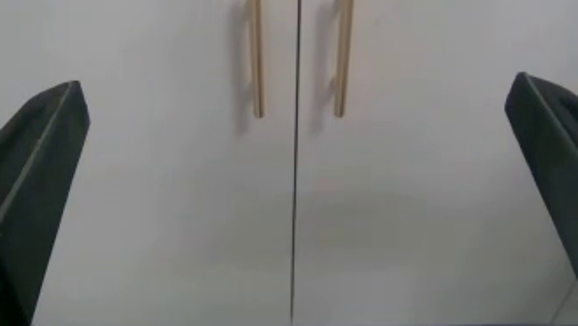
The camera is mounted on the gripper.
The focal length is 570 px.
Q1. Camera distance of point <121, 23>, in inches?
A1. 20.6 in

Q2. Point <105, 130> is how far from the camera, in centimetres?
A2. 61.8 cm

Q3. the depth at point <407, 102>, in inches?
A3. 24.1 in

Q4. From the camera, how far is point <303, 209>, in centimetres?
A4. 73.1 cm

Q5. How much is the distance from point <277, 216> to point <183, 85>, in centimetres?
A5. 23.7 cm

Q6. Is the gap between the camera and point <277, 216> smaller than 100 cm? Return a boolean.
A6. True

